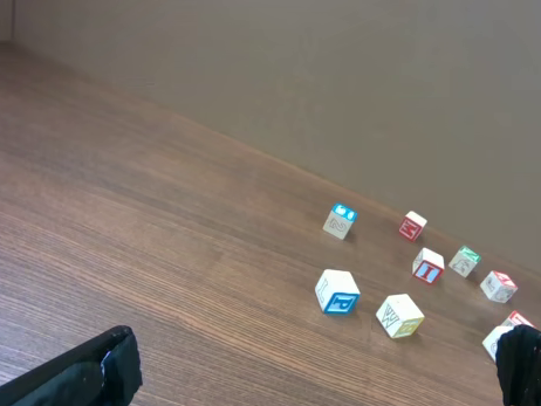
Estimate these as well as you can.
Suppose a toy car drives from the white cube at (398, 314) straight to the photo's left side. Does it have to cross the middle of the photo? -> Yes
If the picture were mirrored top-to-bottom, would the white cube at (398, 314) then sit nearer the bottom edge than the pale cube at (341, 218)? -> No
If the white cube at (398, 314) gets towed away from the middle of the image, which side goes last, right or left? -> Left
